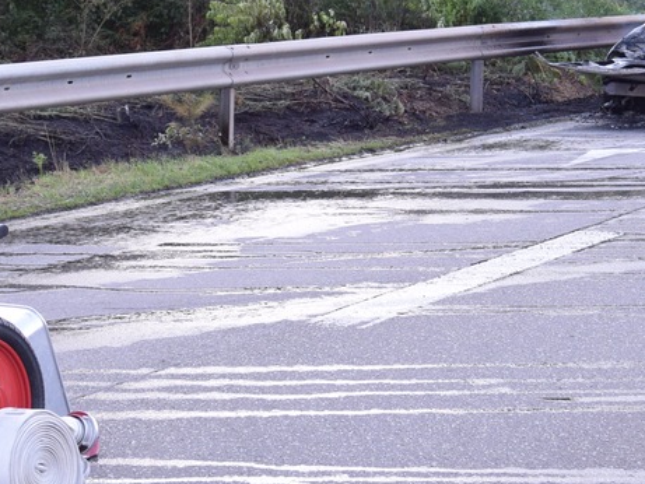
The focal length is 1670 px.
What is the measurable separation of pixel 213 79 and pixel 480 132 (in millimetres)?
3151

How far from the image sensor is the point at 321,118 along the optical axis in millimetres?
15589

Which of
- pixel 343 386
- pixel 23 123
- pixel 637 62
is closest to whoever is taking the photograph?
pixel 343 386

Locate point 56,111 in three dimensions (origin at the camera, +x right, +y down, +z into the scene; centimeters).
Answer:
(-219, -108, 1383)

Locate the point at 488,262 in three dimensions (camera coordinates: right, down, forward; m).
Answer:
(0.89, 0.11, 8.95)

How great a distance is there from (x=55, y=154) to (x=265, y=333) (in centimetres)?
600

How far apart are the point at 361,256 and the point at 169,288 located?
1280mm

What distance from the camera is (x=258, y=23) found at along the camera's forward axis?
643 inches

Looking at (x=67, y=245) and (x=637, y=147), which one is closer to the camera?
(x=67, y=245)

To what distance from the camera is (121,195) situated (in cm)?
1142

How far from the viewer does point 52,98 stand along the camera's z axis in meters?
11.9

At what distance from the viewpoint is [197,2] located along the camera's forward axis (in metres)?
17.0

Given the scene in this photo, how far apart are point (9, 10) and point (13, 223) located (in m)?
5.97

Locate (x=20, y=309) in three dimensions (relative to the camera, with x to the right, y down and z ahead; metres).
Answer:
(-0.94, 0.21, 5.25)

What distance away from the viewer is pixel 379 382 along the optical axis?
21.1ft

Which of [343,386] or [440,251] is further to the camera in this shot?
[440,251]

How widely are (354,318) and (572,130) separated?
27.7 feet

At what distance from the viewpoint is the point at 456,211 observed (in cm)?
1071

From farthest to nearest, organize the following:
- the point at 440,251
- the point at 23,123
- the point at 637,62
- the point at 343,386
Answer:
the point at 637,62
the point at 23,123
the point at 440,251
the point at 343,386

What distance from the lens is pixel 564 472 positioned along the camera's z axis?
17.7 feet

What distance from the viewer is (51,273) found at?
28.7ft

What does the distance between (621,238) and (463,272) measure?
1411mm
